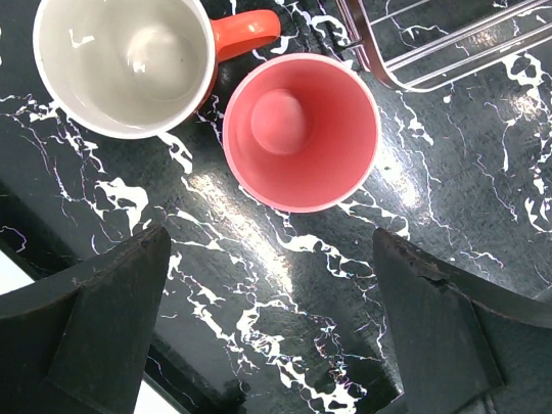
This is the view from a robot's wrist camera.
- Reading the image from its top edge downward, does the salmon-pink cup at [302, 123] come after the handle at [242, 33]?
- yes
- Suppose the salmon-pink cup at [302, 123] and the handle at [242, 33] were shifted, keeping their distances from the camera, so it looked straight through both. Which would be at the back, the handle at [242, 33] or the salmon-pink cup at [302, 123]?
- the salmon-pink cup
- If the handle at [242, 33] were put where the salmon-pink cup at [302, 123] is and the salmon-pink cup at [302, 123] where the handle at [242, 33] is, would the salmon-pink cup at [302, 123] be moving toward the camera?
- yes
